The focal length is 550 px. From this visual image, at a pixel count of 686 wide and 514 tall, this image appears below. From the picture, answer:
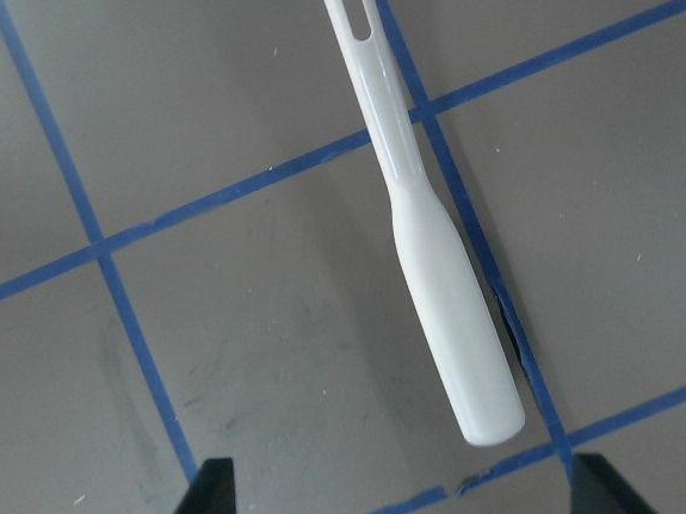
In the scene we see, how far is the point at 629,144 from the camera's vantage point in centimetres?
35.7

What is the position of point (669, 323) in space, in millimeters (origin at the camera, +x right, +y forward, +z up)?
(215, 357, -44)

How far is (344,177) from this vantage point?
14.49 inches

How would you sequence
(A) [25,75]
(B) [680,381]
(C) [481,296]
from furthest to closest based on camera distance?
(A) [25,75]
(B) [680,381]
(C) [481,296]

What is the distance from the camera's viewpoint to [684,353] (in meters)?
0.356

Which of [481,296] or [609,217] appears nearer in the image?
[481,296]

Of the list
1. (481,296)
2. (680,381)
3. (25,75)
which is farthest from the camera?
(25,75)

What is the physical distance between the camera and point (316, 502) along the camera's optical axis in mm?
371

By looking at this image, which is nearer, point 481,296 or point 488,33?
point 481,296

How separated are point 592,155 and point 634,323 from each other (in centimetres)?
11.4

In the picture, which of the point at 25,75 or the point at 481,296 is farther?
the point at 25,75

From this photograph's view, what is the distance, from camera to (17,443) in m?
0.382

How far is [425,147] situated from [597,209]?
0.119m

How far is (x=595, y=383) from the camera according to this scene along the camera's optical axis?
1.180 ft

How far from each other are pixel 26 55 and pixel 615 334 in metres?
0.434

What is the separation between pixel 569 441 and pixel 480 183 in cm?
18.2

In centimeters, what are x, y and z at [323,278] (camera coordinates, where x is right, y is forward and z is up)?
(-1.3, 36.9, -1.4)

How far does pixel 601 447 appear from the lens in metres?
0.360

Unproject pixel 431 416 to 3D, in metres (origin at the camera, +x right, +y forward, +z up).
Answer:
(0.059, 0.366, -0.107)

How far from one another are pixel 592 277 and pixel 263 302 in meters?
0.218

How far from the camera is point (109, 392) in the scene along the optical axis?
378mm

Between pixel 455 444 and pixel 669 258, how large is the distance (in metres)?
0.187

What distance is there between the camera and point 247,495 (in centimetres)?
37.3
